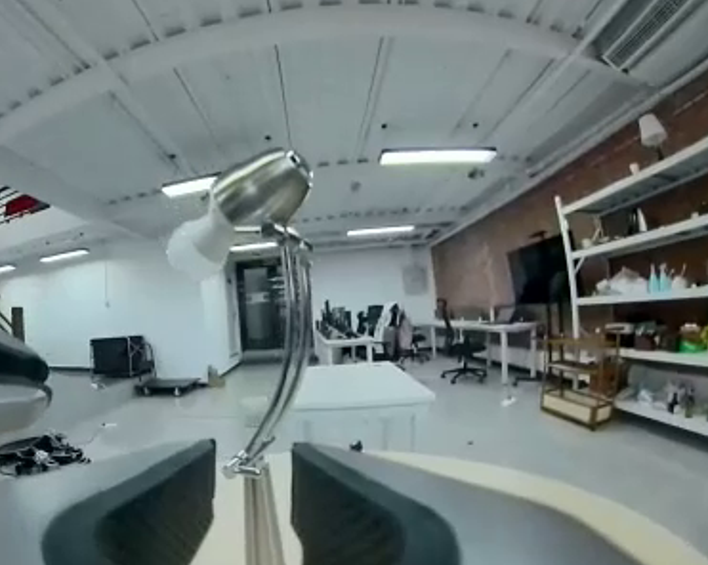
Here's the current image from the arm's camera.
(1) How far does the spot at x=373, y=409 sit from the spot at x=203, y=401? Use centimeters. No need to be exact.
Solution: 338cm
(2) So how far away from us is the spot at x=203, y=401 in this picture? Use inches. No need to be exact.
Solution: 133in
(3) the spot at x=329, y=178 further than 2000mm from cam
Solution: yes
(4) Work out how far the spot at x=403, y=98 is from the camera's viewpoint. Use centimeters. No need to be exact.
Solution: 256cm
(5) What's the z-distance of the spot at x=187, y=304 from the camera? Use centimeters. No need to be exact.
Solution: 419cm
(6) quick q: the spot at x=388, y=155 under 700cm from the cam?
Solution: yes
